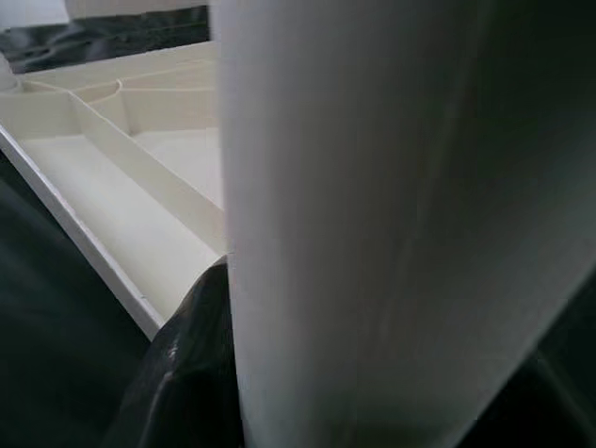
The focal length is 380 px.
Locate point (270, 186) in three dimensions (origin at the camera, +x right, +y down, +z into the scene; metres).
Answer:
(-0.004, -0.005, 0.051)

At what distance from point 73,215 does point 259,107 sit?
15.2cm

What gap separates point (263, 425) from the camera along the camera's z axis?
61 millimetres

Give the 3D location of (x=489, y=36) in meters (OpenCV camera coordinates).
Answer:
(0.019, -0.018, 0.037)

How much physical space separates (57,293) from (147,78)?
0.665 ft

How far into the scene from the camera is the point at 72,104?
0.839 ft

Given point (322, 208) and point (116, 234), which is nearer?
point (322, 208)

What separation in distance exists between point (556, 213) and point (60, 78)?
34.3 cm

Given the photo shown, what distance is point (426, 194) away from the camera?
0.044m

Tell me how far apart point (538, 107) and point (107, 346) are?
14.5 centimetres

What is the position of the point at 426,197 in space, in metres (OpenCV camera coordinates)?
(0.015, -0.003, 0.044)

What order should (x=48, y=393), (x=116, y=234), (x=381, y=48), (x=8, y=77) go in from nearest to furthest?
(x=381, y=48), (x=48, y=393), (x=116, y=234), (x=8, y=77)

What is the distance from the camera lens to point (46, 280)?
0.157m

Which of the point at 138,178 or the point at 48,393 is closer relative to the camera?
the point at 48,393

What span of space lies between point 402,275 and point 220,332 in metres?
0.031

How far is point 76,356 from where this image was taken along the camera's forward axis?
13.2 cm

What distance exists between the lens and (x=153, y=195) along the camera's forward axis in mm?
206

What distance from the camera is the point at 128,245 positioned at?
0.581 ft

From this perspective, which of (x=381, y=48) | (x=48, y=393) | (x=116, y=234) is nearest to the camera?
(x=381, y=48)

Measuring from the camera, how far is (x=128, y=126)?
27.5cm

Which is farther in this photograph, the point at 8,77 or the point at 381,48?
the point at 8,77

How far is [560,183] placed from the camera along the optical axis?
0.149 feet

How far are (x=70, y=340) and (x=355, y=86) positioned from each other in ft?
0.465
